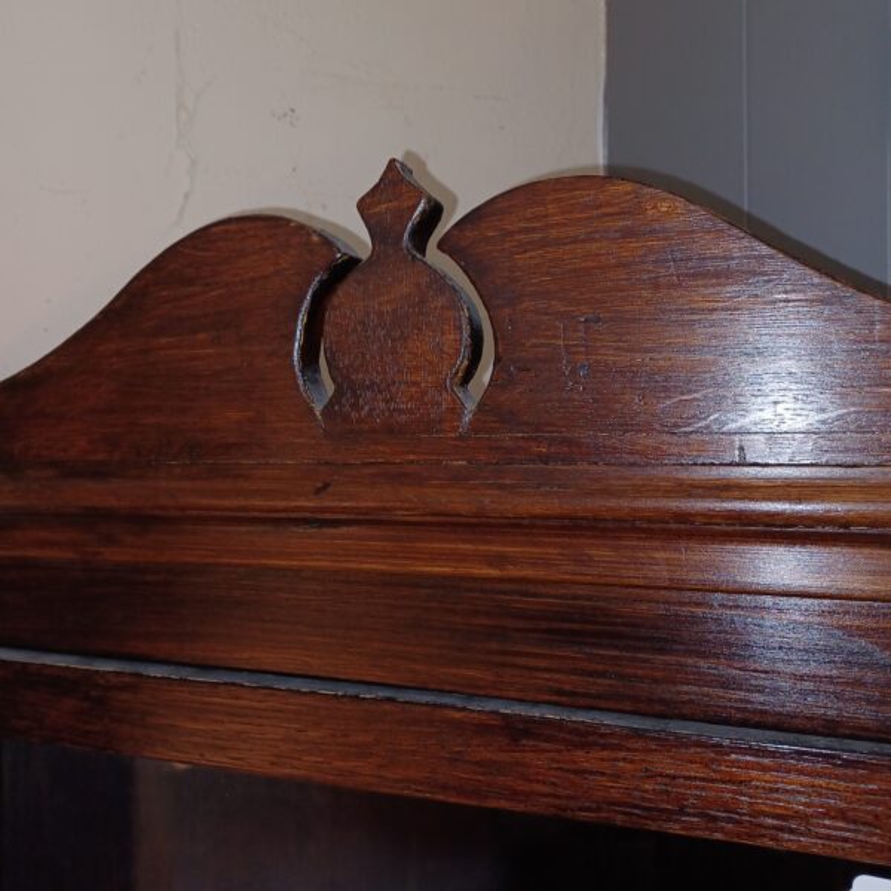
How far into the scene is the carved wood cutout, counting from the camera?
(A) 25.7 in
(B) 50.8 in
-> A
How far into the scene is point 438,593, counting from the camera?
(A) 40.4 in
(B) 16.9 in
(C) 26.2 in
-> C
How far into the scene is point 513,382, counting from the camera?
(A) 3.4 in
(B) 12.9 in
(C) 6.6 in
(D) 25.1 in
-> D
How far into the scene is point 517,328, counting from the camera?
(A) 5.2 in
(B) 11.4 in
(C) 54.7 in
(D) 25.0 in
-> D
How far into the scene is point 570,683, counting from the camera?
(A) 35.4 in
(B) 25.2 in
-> B
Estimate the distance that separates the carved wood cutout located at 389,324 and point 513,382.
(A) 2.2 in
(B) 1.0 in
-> A
